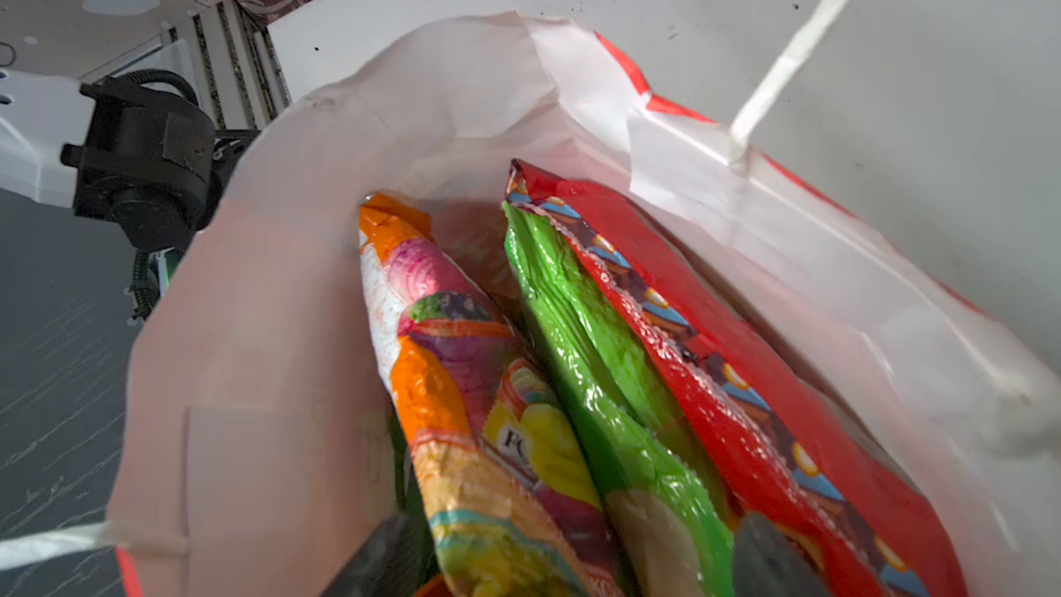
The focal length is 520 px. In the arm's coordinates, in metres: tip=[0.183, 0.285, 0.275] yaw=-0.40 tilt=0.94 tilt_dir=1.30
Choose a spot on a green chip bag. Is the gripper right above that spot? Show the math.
Green chip bag: pixel (604, 371)
Where the gripper would land: (607, 532)
Offset right in the image ≈ 0.001 m
Offset up in the image ≈ 0.044 m
Image right, in the arm's axes = (cos(yaw), sin(yaw)) = (cos(-0.40), sin(-0.40)) = (0.921, -0.389)
Image up, in the arm's axes = (-sin(yaw), cos(yaw)) = (0.389, 0.921)
Move = offset right · image right + offset up · image up = 0.001 · (0.921, -0.389) + 0.044 · (0.389, 0.921) = (0.018, 0.040) m
New position = tip + move = (0.183, 0.285) + (0.018, 0.040) = (0.201, 0.325) m
Distance to move = √(0.018² + 0.040²) = 0.044 m
Lined up (within 0.02 m)? 0.044 ≥ 0.02, so no
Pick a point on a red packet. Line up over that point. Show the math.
Red packet: pixel (758, 348)
Where the gripper would land: (607, 532)
Offset right in the image ≈ 0.053 m
Offset up in the image ≈ 0.050 m
Image right, in the arm's axes = (cos(yaw), sin(yaw)) = (cos(-0.40), sin(-0.40)) = (0.921, -0.389)
Image up, in the arm's axes = (-sin(yaw), cos(yaw)) = (0.389, 0.921)
Move = offset right · image right + offset up · image up = 0.053 · (0.921, -0.389) + 0.050 · (0.389, 0.921) = (0.068, 0.025) m
New position = tip + move = (0.183, 0.285) + (0.068, 0.025) = (0.251, 0.310) m
Distance to move = √(0.068² + 0.025²) = 0.072 m
Lined up already (within 0.02 m)? 0.072 ≥ 0.02, so no
